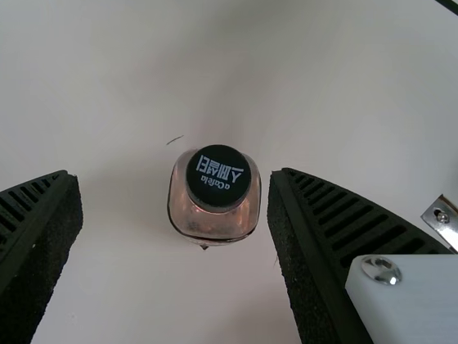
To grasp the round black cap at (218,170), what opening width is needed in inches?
1.5 inches
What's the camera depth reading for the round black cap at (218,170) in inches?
7.3 inches
